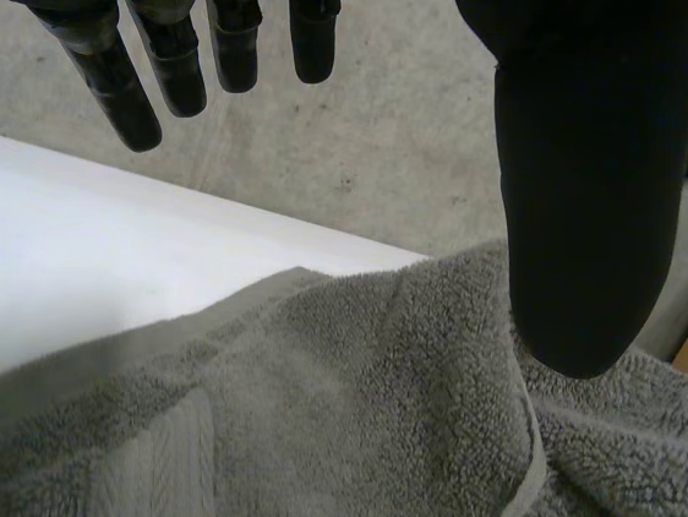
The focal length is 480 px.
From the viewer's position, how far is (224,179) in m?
0.67

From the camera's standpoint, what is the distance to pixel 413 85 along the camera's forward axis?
0.72 m

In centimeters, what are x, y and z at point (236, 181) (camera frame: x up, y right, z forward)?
(10.9, -15.2, 67.9)

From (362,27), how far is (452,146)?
23.6 centimetres

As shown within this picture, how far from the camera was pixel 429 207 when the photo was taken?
0.81 metres

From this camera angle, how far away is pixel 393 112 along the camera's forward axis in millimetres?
727

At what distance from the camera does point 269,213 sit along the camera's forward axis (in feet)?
2.27

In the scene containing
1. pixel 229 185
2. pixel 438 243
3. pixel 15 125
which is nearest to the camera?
pixel 15 125

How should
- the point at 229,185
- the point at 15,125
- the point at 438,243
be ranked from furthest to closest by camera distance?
the point at 438,243
the point at 229,185
the point at 15,125

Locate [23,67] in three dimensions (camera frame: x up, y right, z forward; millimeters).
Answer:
(221, -371, 543)

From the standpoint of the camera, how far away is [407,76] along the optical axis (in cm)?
71.3

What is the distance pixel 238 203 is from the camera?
0.67 metres

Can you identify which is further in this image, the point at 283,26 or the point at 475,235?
the point at 475,235

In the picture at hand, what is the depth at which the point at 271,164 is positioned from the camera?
0.69 meters

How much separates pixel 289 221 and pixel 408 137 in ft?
0.76

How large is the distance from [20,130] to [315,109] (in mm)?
373

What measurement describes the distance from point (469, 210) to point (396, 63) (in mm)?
284

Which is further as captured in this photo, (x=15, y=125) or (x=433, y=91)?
(x=433, y=91)

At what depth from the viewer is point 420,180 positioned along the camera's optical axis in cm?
78.5

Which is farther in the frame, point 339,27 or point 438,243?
point 438,243

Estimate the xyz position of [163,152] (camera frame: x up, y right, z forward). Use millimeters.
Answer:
(141, -240, 630)

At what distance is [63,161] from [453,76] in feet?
1.83

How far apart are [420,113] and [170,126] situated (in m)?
0.37
